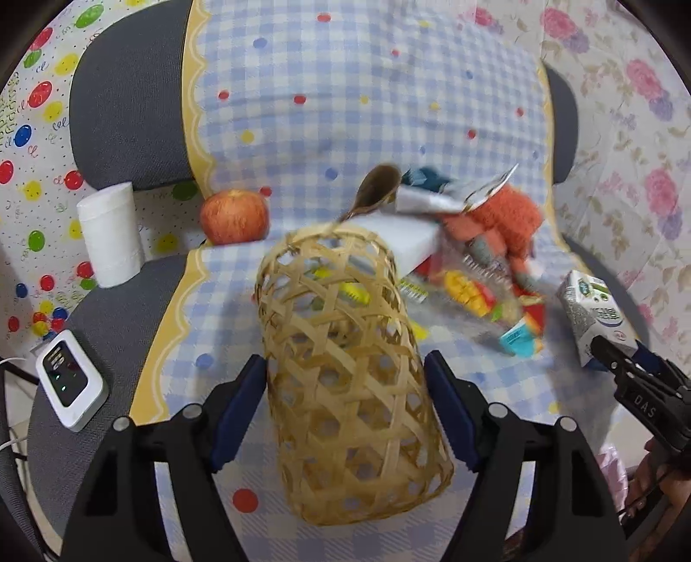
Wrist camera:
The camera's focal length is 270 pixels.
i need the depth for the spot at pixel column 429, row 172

approx. 26.9 cm

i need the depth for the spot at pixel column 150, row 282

approx. 23.3 cm

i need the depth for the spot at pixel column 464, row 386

approx. 8.7 cm

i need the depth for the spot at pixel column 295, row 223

approx. 33.4 cm

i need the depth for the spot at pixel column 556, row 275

approx. 29.0 cm

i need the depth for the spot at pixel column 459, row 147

approx. 31.5 cm

